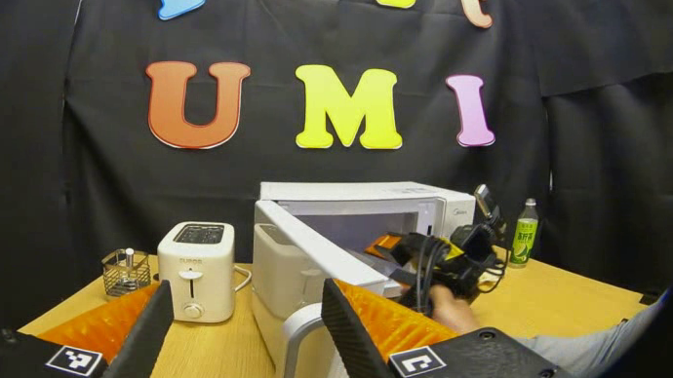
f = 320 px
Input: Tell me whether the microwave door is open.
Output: Yes, the microwave door is open.
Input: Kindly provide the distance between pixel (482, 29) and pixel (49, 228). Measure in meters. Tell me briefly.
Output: approx 1.670 m
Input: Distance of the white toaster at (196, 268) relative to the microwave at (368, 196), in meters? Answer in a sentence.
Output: I'd say 0.311 m.
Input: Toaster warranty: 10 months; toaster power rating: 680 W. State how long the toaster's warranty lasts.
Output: 10 months
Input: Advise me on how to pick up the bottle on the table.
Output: Grip it gently around the middle of its body and keep it upright as you lift it.
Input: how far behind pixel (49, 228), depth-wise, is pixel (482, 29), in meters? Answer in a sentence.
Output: Pixel (482, 29) is farther by 0.464 m.
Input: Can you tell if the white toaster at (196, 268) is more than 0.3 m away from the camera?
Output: Yes
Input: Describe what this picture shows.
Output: A person's hand holds a dark device with orange parts by an open white microwave on a wooden table, with a toaster, a wire basket and a bottle nearby and colourful letters on a black curtain behind.
